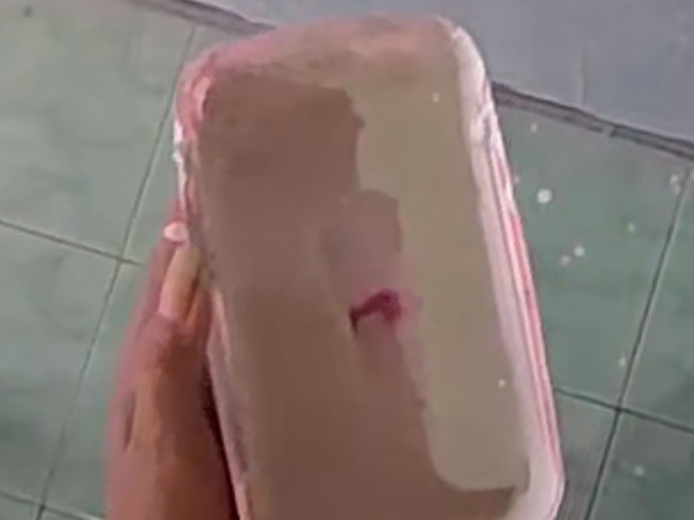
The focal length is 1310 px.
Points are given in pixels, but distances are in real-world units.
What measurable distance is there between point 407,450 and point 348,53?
150 mm

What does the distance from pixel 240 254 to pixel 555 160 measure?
1.025m

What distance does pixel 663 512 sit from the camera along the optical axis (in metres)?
1.400

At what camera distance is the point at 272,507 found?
1.644 feet

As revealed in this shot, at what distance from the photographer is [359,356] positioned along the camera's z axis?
19.92 inches

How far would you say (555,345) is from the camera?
1.485m

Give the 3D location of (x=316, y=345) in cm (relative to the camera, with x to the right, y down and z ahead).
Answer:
(-1.2, 3.3, 51.0)

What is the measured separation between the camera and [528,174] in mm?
1502

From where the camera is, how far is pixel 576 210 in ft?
4.872

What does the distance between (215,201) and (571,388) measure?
100.4 cm

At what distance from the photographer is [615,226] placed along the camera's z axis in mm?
1468

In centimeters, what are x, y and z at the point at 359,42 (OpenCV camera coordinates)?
(0.5, -7.7, 46.9)

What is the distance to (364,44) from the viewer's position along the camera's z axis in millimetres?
470

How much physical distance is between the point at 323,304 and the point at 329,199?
0.041 meters

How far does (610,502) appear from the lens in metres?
1.414

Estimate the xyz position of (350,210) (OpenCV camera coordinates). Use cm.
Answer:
(0.1, -1.9, 51.2)
